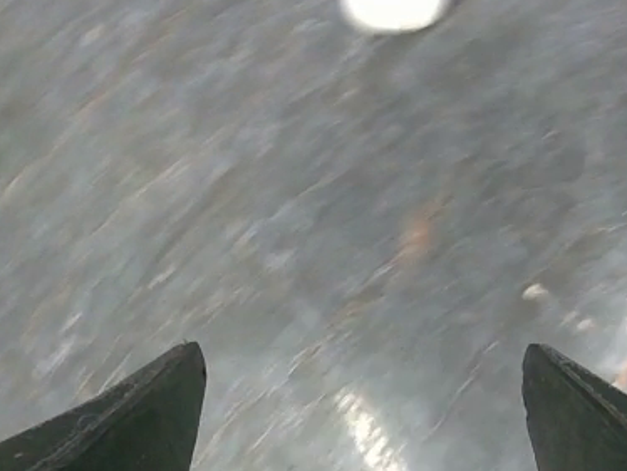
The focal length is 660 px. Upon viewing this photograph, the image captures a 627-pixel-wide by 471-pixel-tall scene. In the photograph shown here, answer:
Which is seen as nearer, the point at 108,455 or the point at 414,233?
the point at 108,455

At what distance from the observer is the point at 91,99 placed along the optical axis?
1.157ft

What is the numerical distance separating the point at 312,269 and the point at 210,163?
74 millimetres

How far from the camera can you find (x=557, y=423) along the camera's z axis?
0.115m

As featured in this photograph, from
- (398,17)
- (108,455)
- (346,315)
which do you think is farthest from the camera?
(346,315)

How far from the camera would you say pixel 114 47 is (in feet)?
1.141

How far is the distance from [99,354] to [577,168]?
0.252m

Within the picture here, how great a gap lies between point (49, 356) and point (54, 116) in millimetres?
127

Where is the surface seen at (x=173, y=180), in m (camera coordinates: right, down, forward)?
(-0.068, -0.027, 0.333)

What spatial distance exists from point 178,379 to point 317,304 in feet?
0.575

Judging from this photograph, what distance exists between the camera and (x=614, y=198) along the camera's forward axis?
0.842 ft

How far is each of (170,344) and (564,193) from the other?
0.659 feet

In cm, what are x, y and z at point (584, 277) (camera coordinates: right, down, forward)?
(11.1, 1.7, 26.0)

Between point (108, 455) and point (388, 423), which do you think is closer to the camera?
point (108, 455)

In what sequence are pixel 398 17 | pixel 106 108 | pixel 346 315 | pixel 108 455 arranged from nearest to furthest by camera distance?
pixel 108 455, pixel 398 17, pixel 346 315, pixel 106 108

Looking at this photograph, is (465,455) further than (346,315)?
No

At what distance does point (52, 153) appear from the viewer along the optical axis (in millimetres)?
361

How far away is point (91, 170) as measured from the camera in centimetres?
35.2

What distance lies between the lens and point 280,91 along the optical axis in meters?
0.313

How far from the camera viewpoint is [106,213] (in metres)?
0.348

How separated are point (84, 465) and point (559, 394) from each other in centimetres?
8.0

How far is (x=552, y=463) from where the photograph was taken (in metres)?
0.119

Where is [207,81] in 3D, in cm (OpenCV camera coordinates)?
(-5.1, -7.4, 32.7)
